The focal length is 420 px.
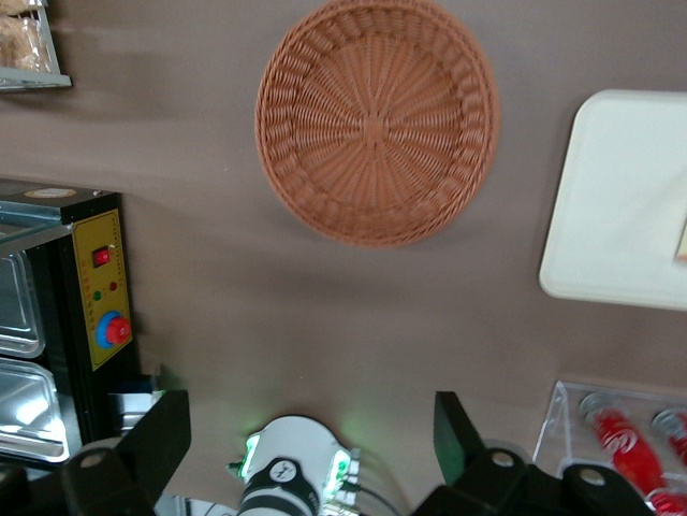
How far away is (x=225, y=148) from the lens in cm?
58.9

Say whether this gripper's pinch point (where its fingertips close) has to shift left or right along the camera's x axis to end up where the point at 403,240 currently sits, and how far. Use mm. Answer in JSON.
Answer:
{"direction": "right", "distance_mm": 86}

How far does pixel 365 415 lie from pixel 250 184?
42.5 cm

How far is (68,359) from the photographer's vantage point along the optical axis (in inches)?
23.33

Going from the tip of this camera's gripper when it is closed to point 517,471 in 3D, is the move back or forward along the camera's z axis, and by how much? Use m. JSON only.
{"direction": "back", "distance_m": 0.064}

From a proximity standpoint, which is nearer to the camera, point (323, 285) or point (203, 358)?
point (323, 285)

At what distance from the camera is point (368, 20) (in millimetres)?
476

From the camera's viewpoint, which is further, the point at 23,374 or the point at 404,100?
the point at 23,374

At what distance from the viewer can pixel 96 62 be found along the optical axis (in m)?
0.576

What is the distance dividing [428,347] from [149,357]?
1.601 ft

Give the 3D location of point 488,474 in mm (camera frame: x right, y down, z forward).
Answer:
(34, 50, 99)

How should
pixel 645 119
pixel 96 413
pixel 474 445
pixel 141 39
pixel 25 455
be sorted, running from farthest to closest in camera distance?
pixel 25 455 → pixel 96 413 → pixel 141 39 → pixel 645 119 → pixel 474 445

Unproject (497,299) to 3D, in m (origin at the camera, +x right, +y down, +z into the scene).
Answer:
(0.220, 0.052, 0.604)

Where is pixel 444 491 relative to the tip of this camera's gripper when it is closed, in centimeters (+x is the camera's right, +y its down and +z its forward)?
(3.3, -0.4, -7.6)

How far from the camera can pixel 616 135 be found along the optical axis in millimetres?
507

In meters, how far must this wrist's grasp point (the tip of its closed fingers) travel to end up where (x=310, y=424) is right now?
0.585

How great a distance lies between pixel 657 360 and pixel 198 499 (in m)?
0.863

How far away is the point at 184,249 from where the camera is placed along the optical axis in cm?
65.4

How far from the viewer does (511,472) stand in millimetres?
99

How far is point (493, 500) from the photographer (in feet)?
0.288

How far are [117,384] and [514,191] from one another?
0.685 metres

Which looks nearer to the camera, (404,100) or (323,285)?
(404,100)

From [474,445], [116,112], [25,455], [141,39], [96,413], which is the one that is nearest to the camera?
[474,445]

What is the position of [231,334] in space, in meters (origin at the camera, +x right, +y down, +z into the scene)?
(-0.192, 0.119, 0.696)

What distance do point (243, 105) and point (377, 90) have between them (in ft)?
0.605

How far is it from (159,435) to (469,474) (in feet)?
0.292

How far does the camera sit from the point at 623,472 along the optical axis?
0.517 metres
